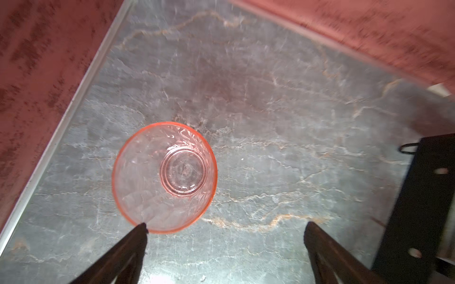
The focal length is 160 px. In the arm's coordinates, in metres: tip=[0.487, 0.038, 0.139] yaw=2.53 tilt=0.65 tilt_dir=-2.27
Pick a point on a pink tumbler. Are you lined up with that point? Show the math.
Pink tumbler: at (164, 176)
Where the gripper would land if lowered straight down: (217, 198)
Gap right in the picture ≈ -0.073 m
Gap up in the picture ≈ 0.029 m
Picture right, in the arm's axes = (cos(yaw), sin(yaw)) = (cos(2.53), sin(2.53)) = (-0.819, 0.574)
Picture up, in the arm's axes = (-sin(yaw), cos(yaw)) = (-0.574, -0.819)
Move = gap right · picture right + gap up · picture up = -0.073 · (-0.819, 0.574) + 0.029 · (-0.574, -0.819) = (0.043, -0.066) m
Goal = tip + move = (0.487, 0.038) + (0.043, -0.066) = (0.530, -0.028) m
Distance to move = √(0.043² + (-0.066)²) = 0.079 m
Lined up (within 0.02 m)? 0.079 ≥ 0.02, so no
